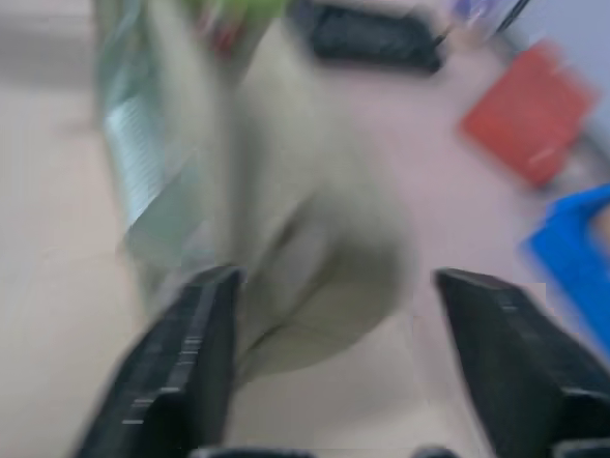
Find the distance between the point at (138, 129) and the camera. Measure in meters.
That's 0.210 m.
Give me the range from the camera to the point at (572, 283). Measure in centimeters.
Roughly 36.2 cm from the viewpoint.
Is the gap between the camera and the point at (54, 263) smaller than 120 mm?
no
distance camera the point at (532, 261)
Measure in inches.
It's 15.7 in away.
